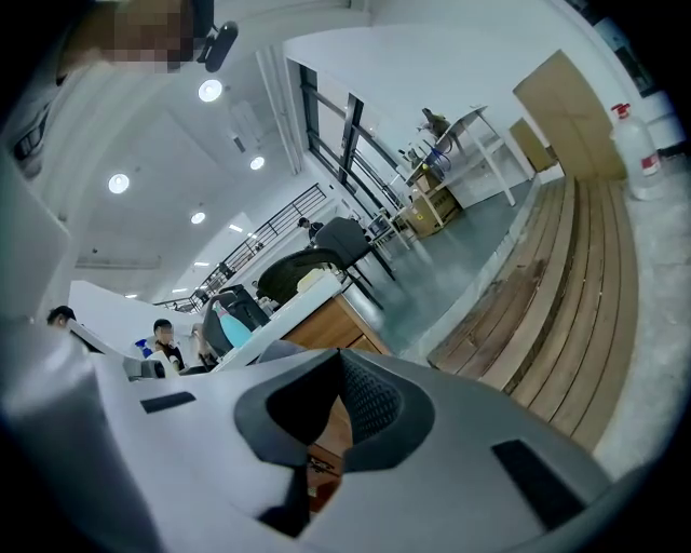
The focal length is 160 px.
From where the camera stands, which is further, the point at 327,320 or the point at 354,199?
the point at 354,199

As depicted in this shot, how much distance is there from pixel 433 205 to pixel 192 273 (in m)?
7.542

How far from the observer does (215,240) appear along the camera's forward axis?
5.034 meters

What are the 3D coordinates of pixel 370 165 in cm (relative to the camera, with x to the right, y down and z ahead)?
(66.5, -251.3, 345.2)

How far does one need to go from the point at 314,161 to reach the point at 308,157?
302mm

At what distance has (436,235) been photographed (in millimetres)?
1739

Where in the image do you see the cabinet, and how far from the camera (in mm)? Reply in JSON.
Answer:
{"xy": [323, 324], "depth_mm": 222}

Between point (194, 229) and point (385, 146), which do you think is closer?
point (385, 146)

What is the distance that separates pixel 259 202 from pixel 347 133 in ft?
12.710

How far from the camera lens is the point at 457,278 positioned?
80.9cm

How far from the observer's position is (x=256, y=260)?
5374 millimetres

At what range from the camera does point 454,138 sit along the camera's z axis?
106.6 cm

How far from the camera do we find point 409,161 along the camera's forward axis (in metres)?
1.560

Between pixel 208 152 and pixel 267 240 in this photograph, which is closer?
pixel 208 152

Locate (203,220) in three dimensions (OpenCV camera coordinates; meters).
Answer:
(-4.797, -1.759, 4.502)

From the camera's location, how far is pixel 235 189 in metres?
4.743

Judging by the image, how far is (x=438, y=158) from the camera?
1153 millimetres

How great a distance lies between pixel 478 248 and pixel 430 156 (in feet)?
3.132
